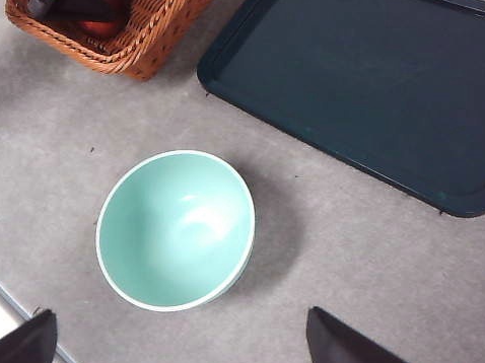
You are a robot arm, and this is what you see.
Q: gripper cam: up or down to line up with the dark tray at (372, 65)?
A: Up.
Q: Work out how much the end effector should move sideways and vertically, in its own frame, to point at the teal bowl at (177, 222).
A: Left 0.4 cm, down 7.3 cm.
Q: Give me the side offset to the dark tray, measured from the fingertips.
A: Right 15.4 cm.
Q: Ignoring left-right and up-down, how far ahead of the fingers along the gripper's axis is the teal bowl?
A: 25.0 cm.
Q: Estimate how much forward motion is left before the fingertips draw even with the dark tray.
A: 28.6 cm.
